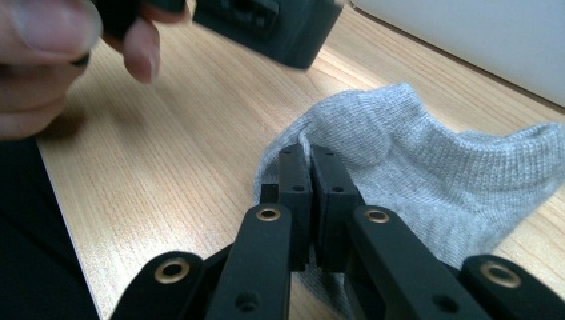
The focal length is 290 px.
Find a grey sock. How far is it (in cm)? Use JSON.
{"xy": [427, 180], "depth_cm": 10.3}
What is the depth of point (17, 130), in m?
0.12
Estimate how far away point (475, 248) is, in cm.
8.9
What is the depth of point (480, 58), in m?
0.15
